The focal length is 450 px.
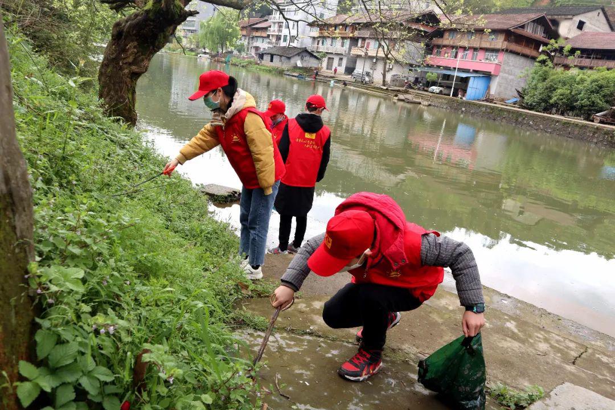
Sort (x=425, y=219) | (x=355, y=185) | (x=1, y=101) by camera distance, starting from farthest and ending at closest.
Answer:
(x=355, y=185) → (x=425, y=219) → (x=1, y=101)

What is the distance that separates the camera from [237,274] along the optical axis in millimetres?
3812

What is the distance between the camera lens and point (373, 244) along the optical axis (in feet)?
7.76

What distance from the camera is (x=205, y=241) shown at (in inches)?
176

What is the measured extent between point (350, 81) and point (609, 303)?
42.4m

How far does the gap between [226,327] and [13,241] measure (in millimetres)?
1634

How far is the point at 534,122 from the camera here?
27391mm

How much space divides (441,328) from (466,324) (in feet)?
4.16

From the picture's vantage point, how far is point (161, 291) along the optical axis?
2.50m

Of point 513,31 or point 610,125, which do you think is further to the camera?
point 513,31

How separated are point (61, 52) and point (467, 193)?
337 inches

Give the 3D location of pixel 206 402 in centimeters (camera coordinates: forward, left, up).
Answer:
(182, 41, -80)

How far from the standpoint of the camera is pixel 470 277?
2389 millimetres

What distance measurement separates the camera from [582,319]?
17.4ft

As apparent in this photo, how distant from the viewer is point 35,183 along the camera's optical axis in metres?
2.63

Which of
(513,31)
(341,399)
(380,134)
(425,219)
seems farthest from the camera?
(513,31)

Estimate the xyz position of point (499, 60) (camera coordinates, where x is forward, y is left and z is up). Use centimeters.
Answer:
(3859, -1660, 1247)

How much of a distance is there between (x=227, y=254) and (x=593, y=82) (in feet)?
105

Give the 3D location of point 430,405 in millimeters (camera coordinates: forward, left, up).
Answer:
(2604, -715, -1166)

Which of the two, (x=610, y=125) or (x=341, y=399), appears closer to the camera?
(x=341, y=399)

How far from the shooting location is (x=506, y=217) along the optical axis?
28.8 ft

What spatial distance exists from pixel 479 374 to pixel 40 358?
2144 mm

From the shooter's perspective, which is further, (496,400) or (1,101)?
(496,400)
